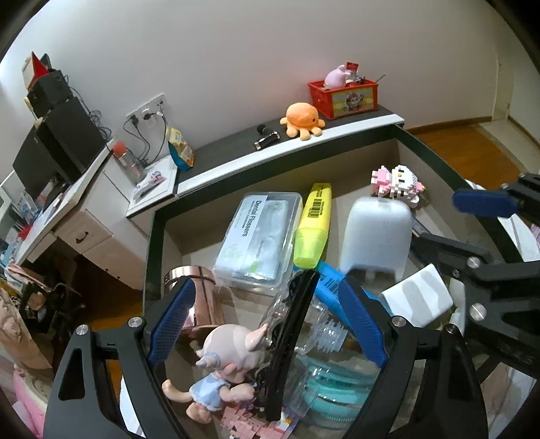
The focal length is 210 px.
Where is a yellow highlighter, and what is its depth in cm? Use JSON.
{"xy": [312, 232], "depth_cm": 16.1}
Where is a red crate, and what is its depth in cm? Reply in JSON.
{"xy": [351, 99], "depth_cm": 83.6}
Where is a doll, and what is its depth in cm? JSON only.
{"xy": [233, 349], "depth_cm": 10.5}
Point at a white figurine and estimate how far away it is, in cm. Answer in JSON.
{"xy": [400, 183], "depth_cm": 16.2}
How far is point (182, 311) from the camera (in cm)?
8.9
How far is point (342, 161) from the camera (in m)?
0.198
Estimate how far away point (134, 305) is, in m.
1.036
